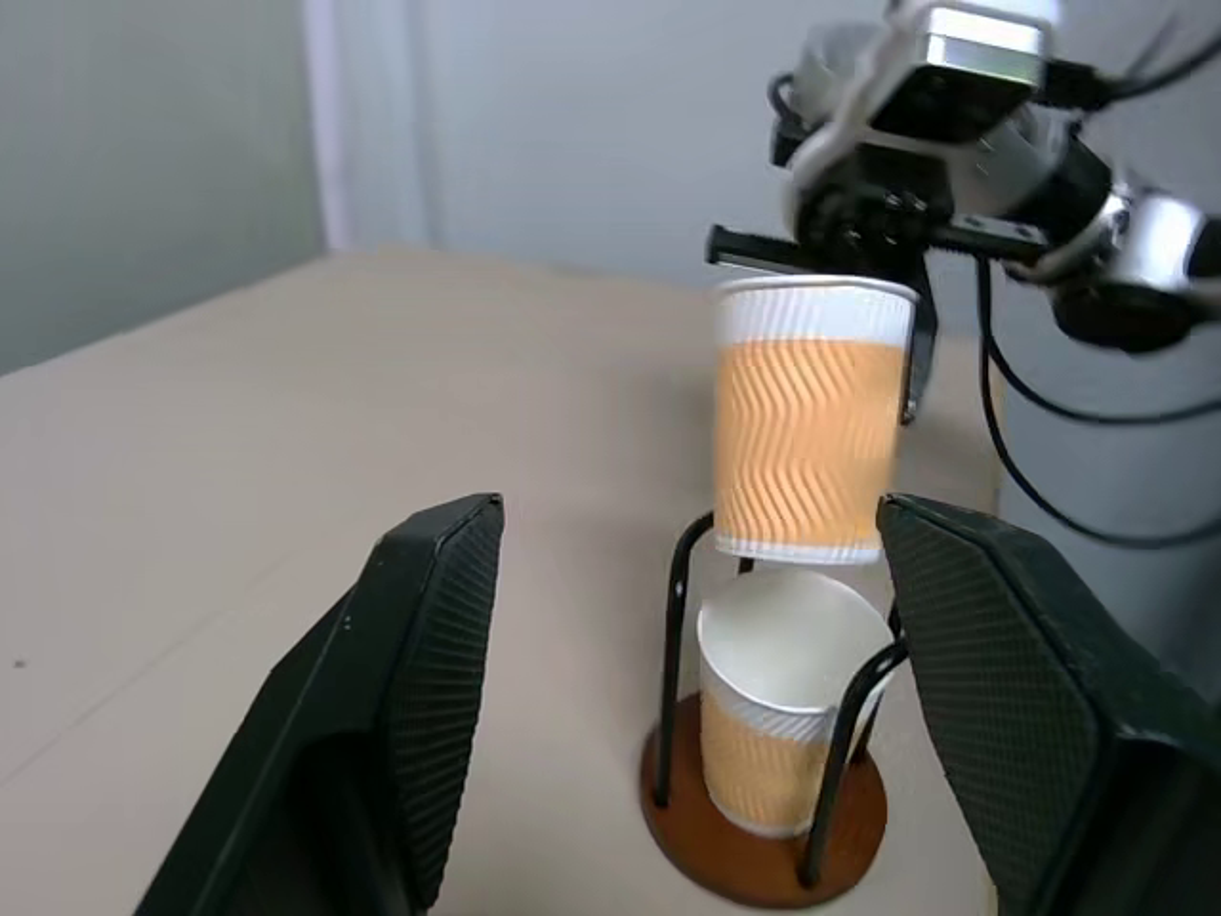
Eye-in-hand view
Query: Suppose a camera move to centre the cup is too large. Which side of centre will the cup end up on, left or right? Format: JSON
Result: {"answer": "left"}
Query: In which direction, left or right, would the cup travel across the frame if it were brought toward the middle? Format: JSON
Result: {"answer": "left"}
